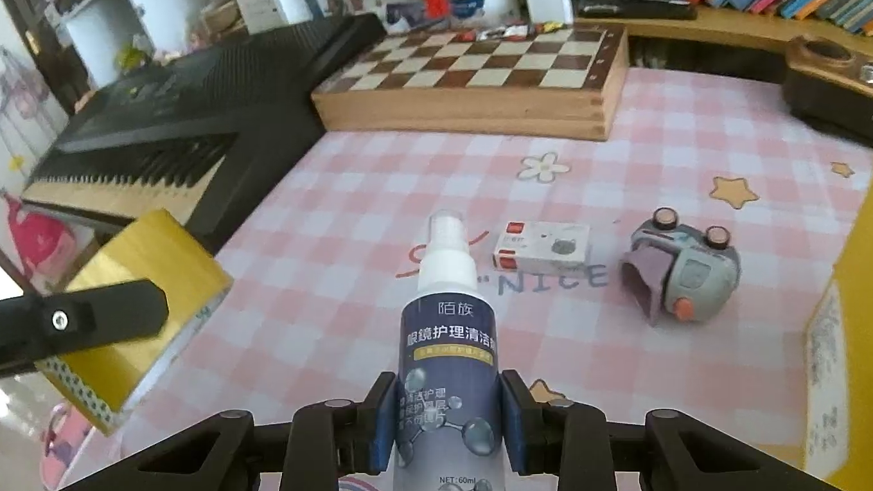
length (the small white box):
54 millimetres
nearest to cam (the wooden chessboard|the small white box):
The small white box
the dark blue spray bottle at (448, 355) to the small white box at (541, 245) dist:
167 millimetres
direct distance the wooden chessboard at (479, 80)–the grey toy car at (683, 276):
240 millimetres
